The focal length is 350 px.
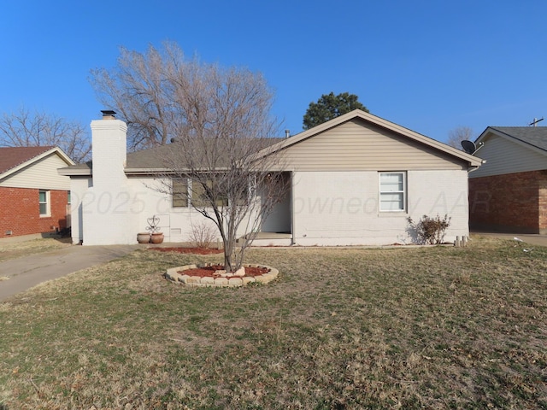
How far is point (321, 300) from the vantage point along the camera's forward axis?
5926 millimetres

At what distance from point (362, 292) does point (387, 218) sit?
22.6 ft

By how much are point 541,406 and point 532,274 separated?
5746 millimetres

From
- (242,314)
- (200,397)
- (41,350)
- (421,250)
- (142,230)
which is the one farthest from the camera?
(142,230)

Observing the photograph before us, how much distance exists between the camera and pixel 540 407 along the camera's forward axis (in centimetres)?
283

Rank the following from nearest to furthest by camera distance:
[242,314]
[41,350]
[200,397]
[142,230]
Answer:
[200,397], [41,350], [242,314], [142,230]

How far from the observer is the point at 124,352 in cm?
392

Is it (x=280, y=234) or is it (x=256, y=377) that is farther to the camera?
(x=280, y=234)

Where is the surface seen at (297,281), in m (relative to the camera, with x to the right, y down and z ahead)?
(0.50, 1.58, 7.27)

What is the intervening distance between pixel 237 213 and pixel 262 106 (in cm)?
1062

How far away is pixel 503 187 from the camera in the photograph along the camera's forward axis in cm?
1691

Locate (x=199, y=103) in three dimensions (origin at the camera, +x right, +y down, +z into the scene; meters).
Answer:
(-2.74, -3.76, 13.08)

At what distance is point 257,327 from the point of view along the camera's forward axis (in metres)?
4.66

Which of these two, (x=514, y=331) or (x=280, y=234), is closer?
(x=514, y=331)

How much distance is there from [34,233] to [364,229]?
15.1 metres

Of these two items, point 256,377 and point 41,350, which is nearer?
point 256,377

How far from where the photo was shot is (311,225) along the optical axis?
495 inches

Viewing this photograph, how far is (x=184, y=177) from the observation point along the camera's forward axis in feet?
25.7

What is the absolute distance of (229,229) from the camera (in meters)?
7.56

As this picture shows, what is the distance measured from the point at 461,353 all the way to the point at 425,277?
3.84 m

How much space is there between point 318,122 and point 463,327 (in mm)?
31204

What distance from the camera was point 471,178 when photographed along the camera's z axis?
63.9ft

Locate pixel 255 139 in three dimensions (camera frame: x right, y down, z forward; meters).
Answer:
(-0.40, -1.49, 8.01)
